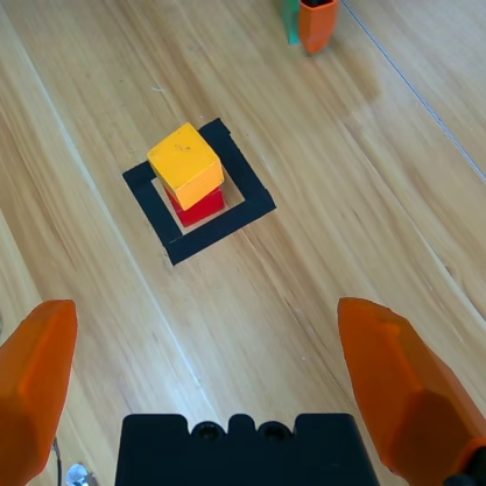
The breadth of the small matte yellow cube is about 43 mm.
